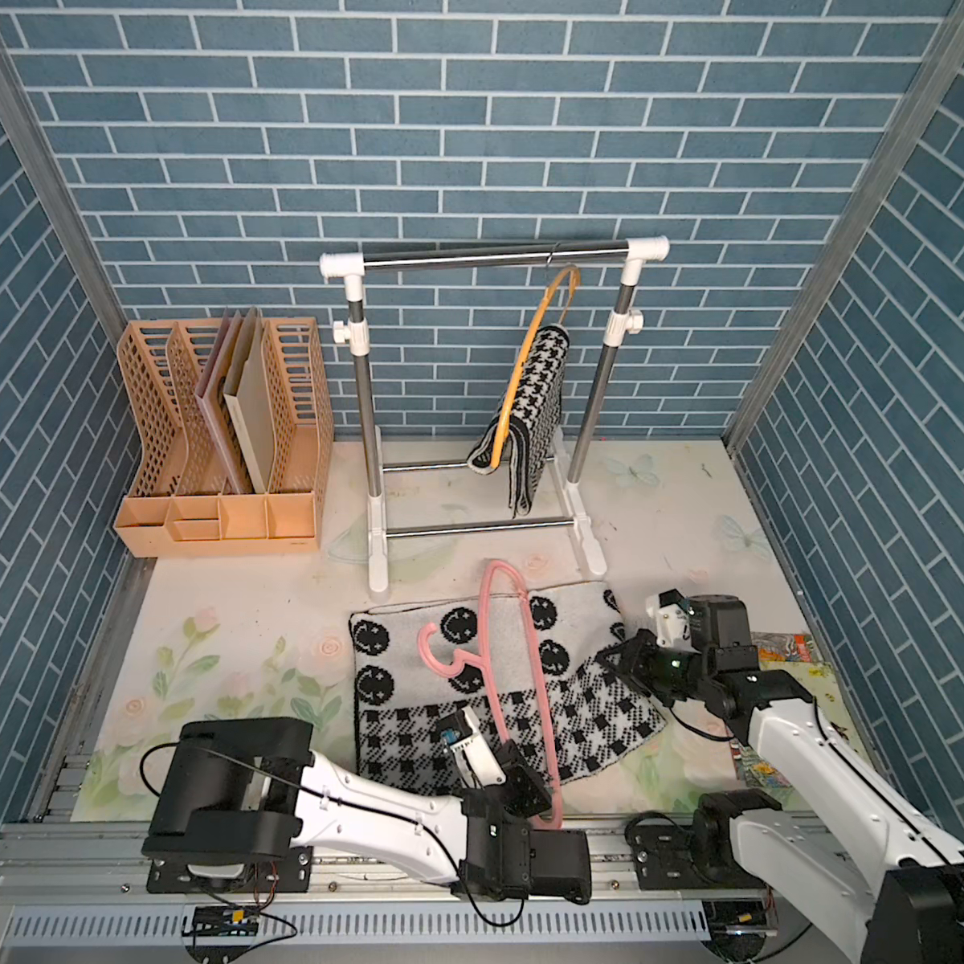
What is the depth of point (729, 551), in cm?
107.3
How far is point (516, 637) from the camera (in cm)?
94.4
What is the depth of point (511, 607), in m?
0.966
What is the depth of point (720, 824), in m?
0.662
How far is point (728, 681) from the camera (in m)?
0.632
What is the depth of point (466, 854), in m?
0.510
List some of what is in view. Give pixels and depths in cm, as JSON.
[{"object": "white steel clothes rack", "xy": [591, 552], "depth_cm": 101.2}]
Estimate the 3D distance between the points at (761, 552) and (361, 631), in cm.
72.8
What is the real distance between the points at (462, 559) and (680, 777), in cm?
45.8
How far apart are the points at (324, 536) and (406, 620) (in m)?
0.240
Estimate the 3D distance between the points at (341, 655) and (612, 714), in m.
0.409
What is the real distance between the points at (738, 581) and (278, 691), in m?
0.793
